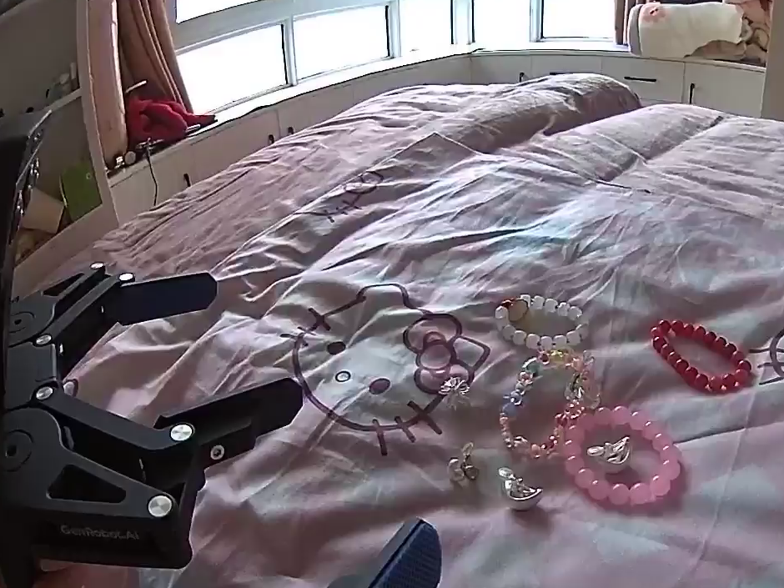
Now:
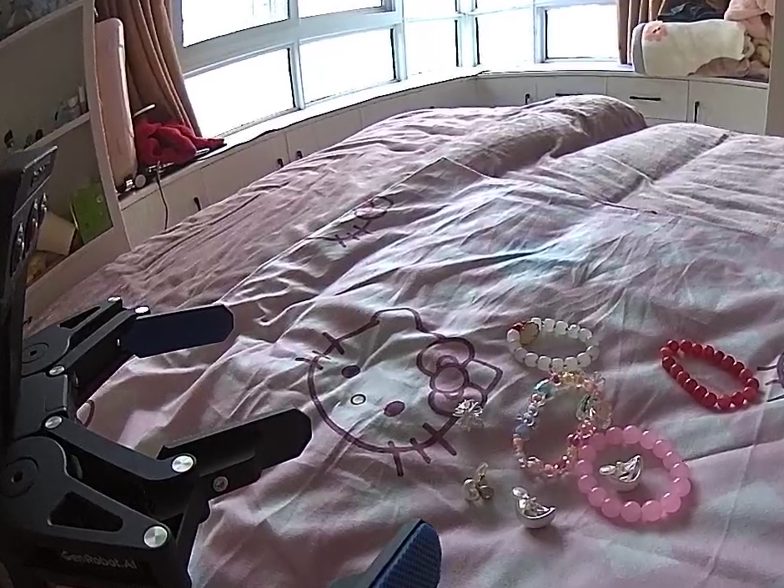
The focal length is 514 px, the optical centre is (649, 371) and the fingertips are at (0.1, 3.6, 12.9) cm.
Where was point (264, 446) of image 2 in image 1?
[261, 414]
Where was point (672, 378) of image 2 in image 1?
[663, 358]
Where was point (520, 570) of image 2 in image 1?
[505, 554]
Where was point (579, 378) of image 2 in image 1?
[568, 356]
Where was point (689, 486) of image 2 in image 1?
[679, 468]
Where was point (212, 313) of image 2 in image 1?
[198, 279]
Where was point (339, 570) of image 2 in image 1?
[320, 553]
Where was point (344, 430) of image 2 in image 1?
[328, 408]
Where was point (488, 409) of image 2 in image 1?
[475, 387]
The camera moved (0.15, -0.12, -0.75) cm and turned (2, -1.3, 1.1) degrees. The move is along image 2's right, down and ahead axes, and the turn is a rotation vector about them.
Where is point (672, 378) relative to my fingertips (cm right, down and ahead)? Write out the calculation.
Match in image 1: (663, 358)
Lens distortion: small
Corrected for the turn = (663, 358) rotated by (-2, 1.3, -1.1) degrees = (675, 376)
Disparity in x = 675 - 672 = 3 px, too small to triangulate
Estimated depth ≈ 37.9 cm
Right of the camera = (x - centre x) × depth / focal length = (672 - 649) × 37.9 / 514 = 1.7 cm
Down from the camera = (y - centre y) × depth / focal length = (378 - 371) × 37.9 / 514 = 0.5 cm
From the fingertips = (right, down, depth) - fingertips = (1.7, 0.5, 37.9) - (0.1, 3.6, 12.9) = (1.6, -3.1, 25.0) cm
Between the fingers? no
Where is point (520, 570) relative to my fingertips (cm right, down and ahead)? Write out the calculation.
Match in image 1: (505, 554)
Lens distortion: too large to triangulate
Estimated depth ≈ 25.5 cm
Right of the camera ≈ -6.9 cm
Down from the camera ≈ 10.7 cm
From the fingertips = (right, down, depth) - fingertips = (-6.9, 10.7, 25.5) - (0.1, 3.6, 12.9) = (-7.0, 7.1, 12.6) cm
Between the fingers? no
